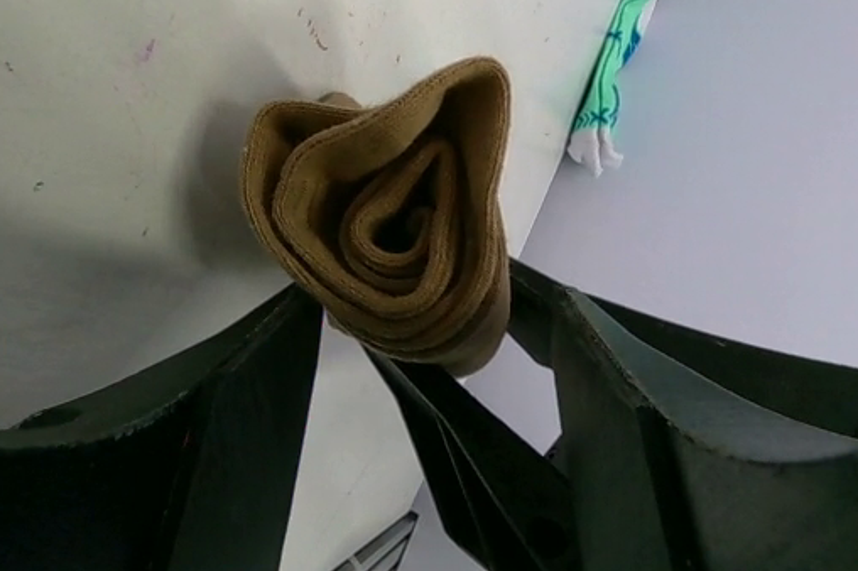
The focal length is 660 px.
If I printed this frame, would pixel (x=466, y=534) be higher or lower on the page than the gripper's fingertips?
Lower.
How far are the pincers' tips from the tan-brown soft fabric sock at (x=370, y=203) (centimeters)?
2.9 cm.
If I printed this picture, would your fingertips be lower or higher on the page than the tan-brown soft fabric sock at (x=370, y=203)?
Lower.
